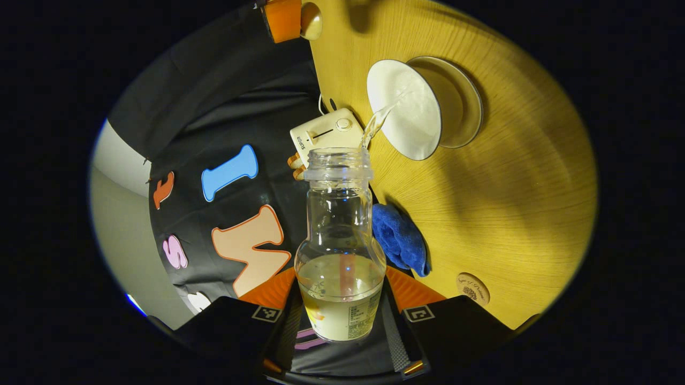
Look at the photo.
Tell me the distance between the surface at x=286, y=83 and the surface at x=361, y=251. [mm]
Answer:
610 mm
checking depth order, the surface at x=314, y=287 or the surface at x=286, y=83 nearer the camera?
Answer:
the surface at x=314, y=287
How far from the camera would you say the surface at x=361, y=251 is? [mm]
Answer:
95 mm
how far away is the surface at x=331, y=218 from the camera in this shot
[mm]
Answer:
92 mm
closer to camera: the surface at x=282, y=217 or the surface at x=419, y=300?
Answer:
the surface at x=419, y=300
How far from the camera would you say the surface at x=398, y=182 is? [mm]
Answer:
342 mm
